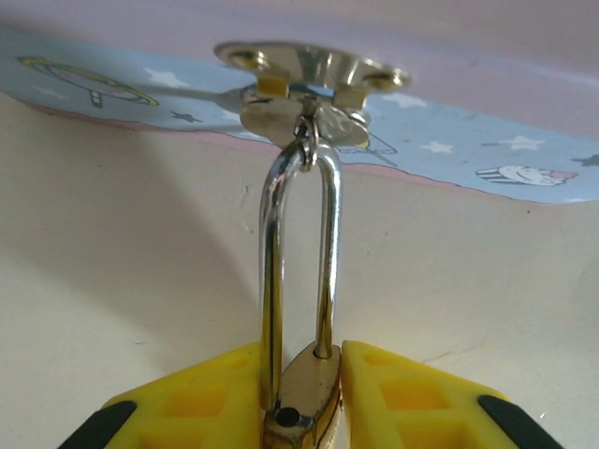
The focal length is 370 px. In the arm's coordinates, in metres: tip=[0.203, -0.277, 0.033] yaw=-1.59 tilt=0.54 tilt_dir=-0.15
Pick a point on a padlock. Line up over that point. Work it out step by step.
Padlock: at (301, 398)
Spot straight below the gripper: (306, 358)
Offset right in the picture ≈ -0.002 m
Offset up in the picture ≈ -0.004 m
Picture right, in the arm's axes = (cos(yaw), sin(yaw)) = (cos(-1.59), sin(-1.59)) = (-0.019, -1.000)
Picture up, in the arm's axes = (-sin(yaw), cos(yaw)) = (1.000, -0.019)
Move = offset right · picture right + offset up · picture up = -0.002 · (-0.019, -1.000) + (-0.004) · (1.000, -0.019) = (-0.004, 0.002) m
New position = tip + move = (0.203, -0.277) + (-0.004, 0.002) = (0.199, -0.275) m
Distance to move = √((-0.004)² + 0.002²) = 0.004 m
Lined up already (within 0.02 m)? 0.004 < 0.02, so yes
